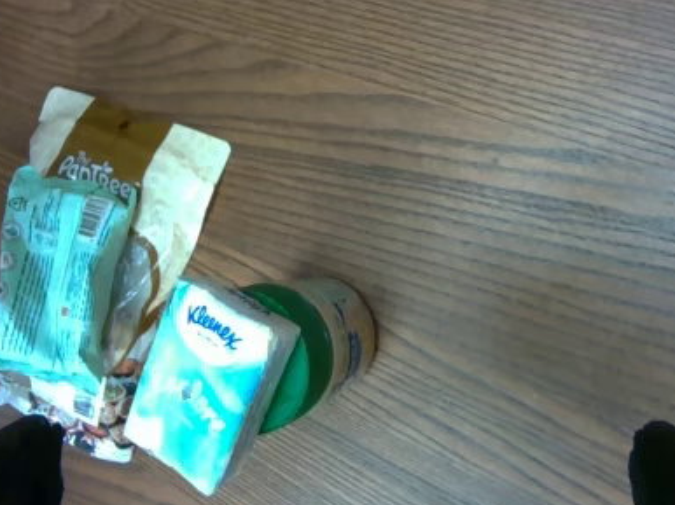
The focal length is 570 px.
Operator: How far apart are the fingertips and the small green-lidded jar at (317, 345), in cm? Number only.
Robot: 15.6
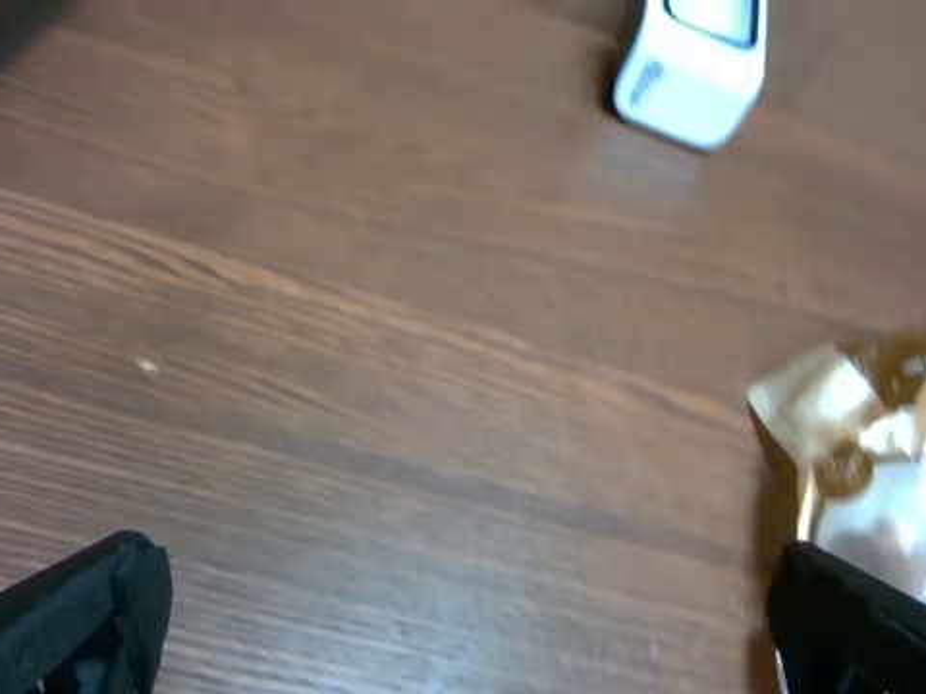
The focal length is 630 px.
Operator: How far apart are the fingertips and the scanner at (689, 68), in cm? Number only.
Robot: 40.4
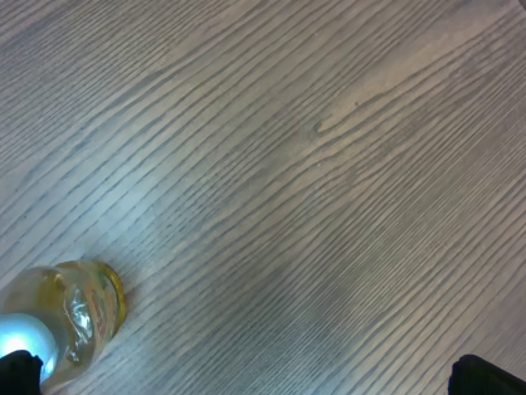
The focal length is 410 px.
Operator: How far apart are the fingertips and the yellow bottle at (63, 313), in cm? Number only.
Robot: 12.7
